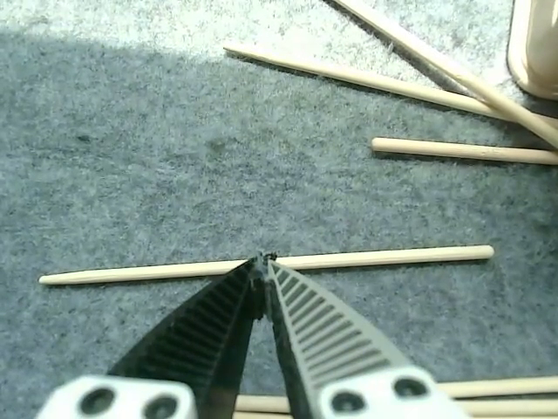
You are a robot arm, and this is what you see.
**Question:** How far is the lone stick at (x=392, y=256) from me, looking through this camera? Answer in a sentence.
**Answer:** The camera's distance to the lone stick at (x=392, y=256) comes out to 6.4 inches.

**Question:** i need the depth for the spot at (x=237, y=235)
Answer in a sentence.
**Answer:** Along the camera's viewing axis, the spot at (x=237, y=235) is 6.8 inches out.

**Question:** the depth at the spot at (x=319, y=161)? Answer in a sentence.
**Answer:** The spot at (x=319, y=161) has a depth from the camera of 6.8 inches.

